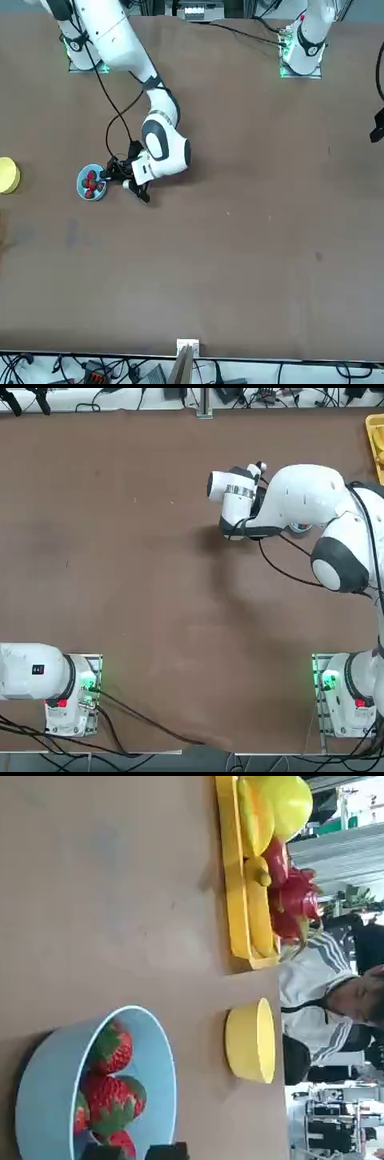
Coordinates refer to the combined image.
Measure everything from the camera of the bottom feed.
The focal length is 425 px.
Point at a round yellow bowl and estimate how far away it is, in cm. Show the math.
Location: (249, 1042)
Edge pixels: (247, 1003), (251, 1080)
Size in pixels = √((251 − 247)² + (1080 − 1003)²) = 77 px
Physical size ≈ 10.2 cm
Distance = focal length × physical size ÷ size in pixels = 425 × 10.2 ÷ 77 = 56.3 cm
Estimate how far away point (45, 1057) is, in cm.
21.5
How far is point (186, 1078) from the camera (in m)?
0.440
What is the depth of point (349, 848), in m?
5.791
